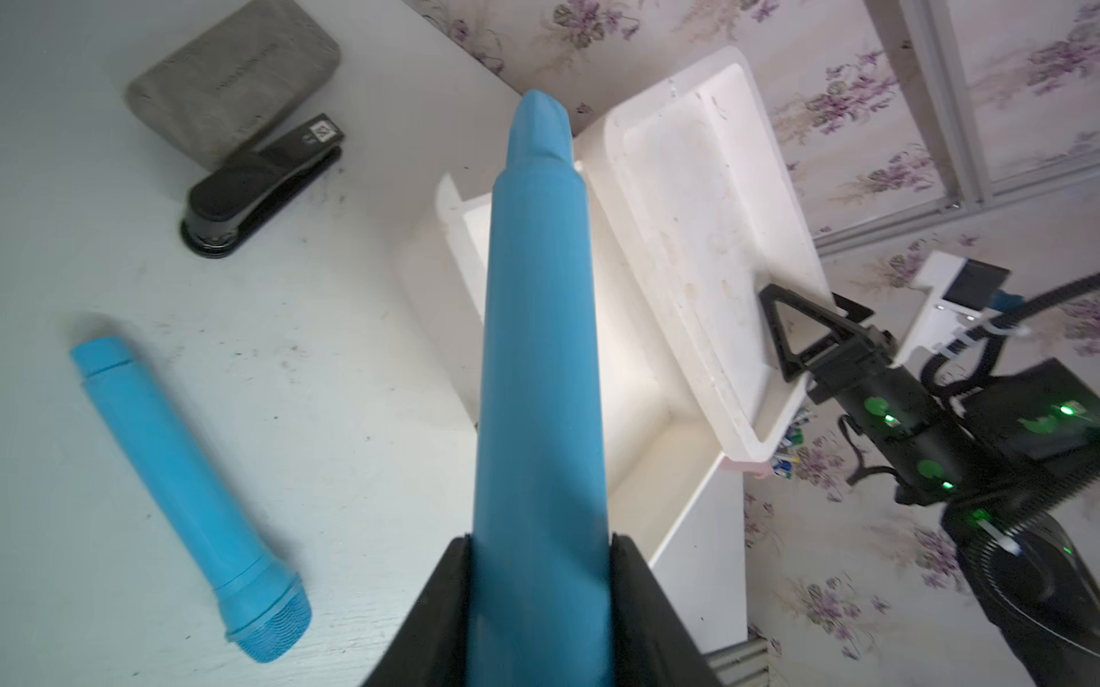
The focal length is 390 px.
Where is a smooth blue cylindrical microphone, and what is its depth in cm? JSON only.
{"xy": [258, 588], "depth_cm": 26.7}
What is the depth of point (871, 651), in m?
0.639
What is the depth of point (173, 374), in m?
0.283
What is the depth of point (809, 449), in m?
0.766
